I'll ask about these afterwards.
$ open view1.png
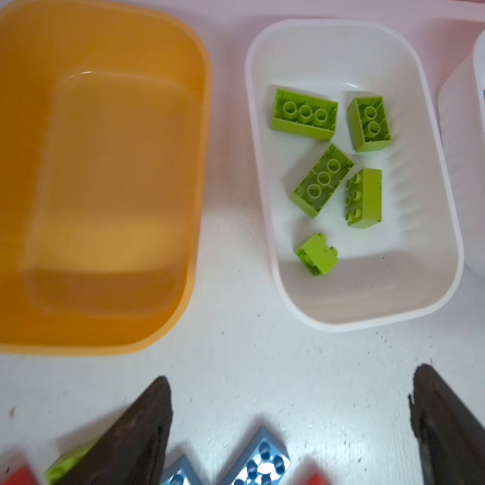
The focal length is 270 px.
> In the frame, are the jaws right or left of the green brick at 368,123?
left
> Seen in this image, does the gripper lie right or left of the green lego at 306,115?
left
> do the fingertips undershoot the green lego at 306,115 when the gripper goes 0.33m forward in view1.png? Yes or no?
no
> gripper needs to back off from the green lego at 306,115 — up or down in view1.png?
down
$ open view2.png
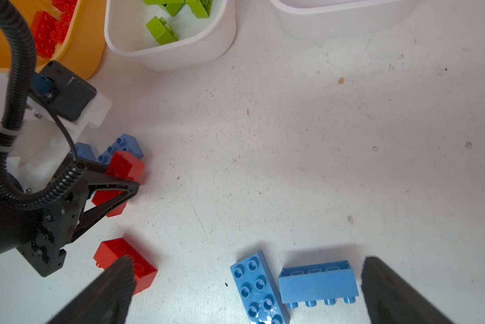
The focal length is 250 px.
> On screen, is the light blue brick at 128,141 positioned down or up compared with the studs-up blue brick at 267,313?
up
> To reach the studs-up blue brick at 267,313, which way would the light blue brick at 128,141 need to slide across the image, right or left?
right
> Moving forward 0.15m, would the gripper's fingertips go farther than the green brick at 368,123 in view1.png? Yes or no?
no
